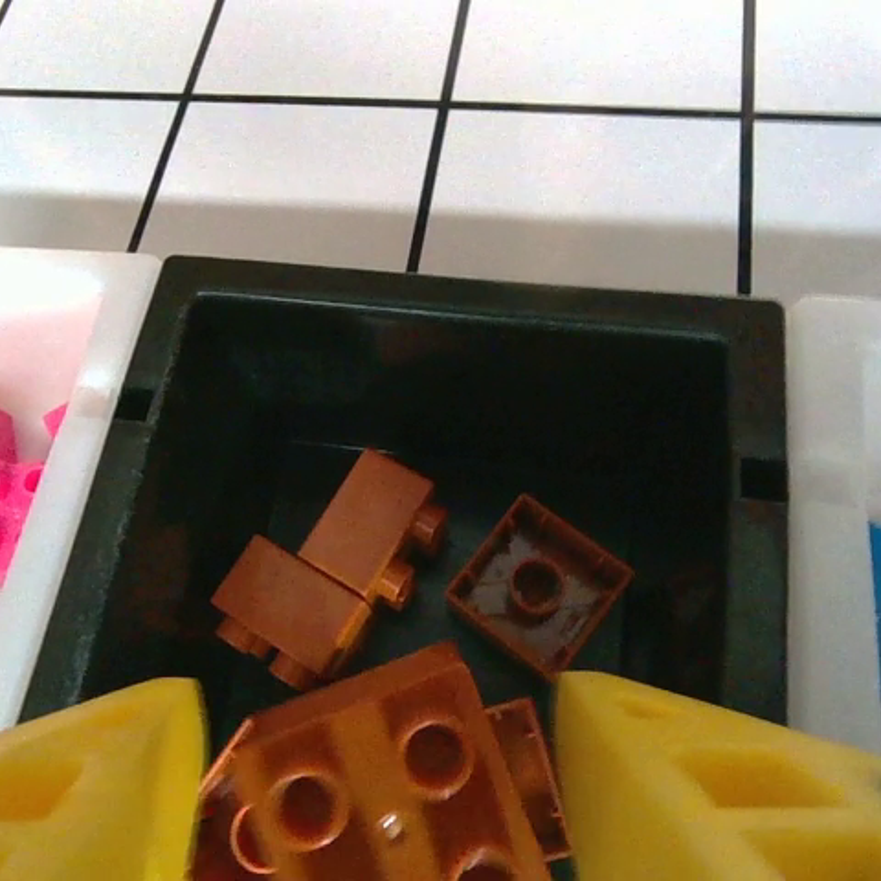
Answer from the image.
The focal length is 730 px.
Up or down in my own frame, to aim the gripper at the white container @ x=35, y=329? The gripper should go up.
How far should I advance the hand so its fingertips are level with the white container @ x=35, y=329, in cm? 9.9 centimetres from the fingertips.
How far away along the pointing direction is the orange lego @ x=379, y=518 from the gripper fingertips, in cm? About 7.6 centimetres, forward only.
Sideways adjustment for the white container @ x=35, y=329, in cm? It comes to 8.0 centimetres left.
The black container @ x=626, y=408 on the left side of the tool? no
